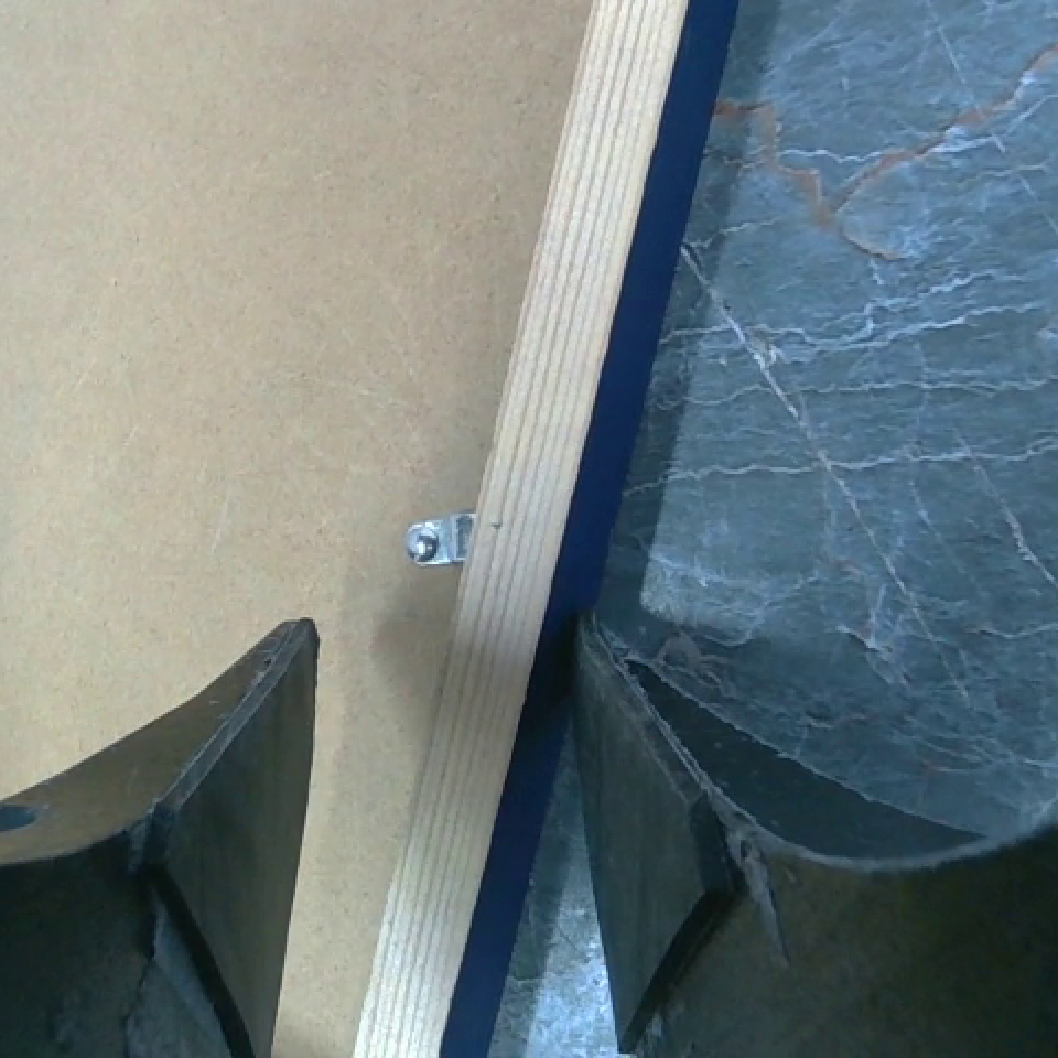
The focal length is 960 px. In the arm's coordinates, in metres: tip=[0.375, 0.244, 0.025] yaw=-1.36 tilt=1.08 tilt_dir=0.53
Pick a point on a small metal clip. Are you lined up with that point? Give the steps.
Small metal clip: at (433, 538)
Spot straight below the gripper: (443, 639)
Offset right in the picture ≈ -0.006 m
Offset up in the picture ≈ 0.017 m
Picture right, in the arm's axes = (cos(yaw), sin(yaw)) = (cos(-1.36), sin(-1.36)) = (0.209, -0.978)
Picture up, in the arm's axes = (-sin(yaw), cos(yaw)) = (0.978, 0.209)
Move = offset right × picture right + offset up × picture up = -0.006 × (0.209, -0.978) + 0.017 × (0.978, 0.209) = (0.015, 0.009) m
New position = tip + move = (0.375, 0.244) + (0.015, 0.009) = (0.390, 0.253) m
Distance to move = √(0.015² + 0.009²) = 0.017 m
Lined up (within 0.02 m)? 0.017 < 0.02, so yes
